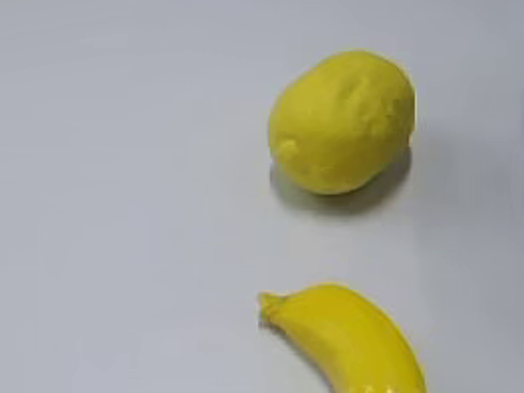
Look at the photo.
What would you say the width of the lemon is? Roughly is fine. Answer: About 74 mm across.
Give the depth of the table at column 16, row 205 relative to the camera. Roughly is fine. Answer: Roughly 474 mm.
